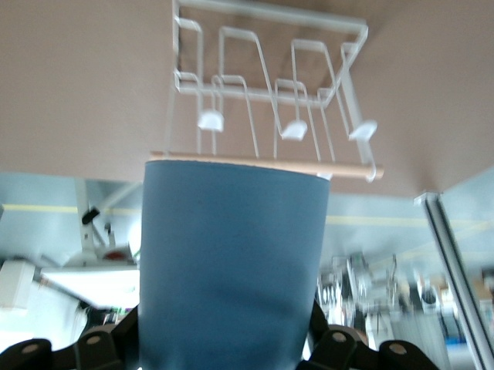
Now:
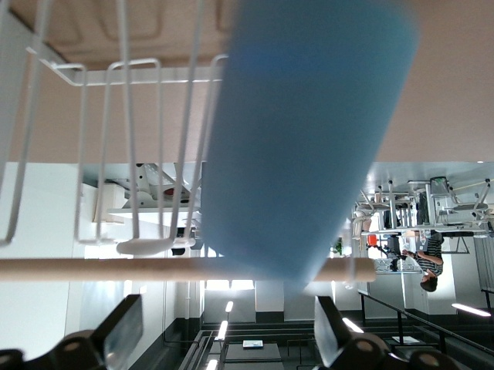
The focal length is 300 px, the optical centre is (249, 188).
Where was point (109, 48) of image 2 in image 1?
[211, 67]
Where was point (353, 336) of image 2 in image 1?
on the gripper
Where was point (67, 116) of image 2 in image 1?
[137, 119]
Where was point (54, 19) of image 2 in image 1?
[199, 45]
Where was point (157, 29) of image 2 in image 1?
[251, 60]
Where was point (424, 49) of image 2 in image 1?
[376, 94]
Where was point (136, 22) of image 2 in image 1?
[243, 54]
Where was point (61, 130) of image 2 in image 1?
[117, 134]
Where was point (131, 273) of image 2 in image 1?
[264, 163]
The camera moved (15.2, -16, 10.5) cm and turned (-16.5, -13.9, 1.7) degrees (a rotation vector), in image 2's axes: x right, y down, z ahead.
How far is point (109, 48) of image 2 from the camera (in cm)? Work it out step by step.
Match in image 1: (211, 67)
Lens distortion: small
Without the rotation = (211, 67) rotated by (16.5, 13.9, -1.7) degrees = (279, -50)
Shift in x = 279 - 109 = 170 px
Pixels from centre = 279 - 249 = 30 px
Depth = (focal length * move right - pixels from centre * move ahead) / shift = (300 * 15.2 - 30 * 10.5) / 170 = (4560 - 315) / 170 = 4245 / 170 = 25.0 cm
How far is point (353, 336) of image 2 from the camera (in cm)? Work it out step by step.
Match in image 1: it moves with the camera, so can't triangulate
Estimated depth: about 11.3 cm
